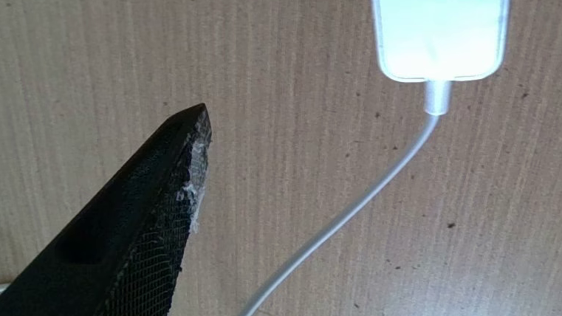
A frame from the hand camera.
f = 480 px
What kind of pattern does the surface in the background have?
It has a streaky wood-grain pattern with a few small dark specks.
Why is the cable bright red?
The cable isn't red; it's a pale whitish-grey.
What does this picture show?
A pale, rounded device with a thin cable lies on a brown wood-grain surface, with a dark gripper finger reaching in from the lower left.
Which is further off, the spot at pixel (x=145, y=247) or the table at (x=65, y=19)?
the table at (x=65, y=19)
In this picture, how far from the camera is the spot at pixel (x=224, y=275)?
21.2 cm
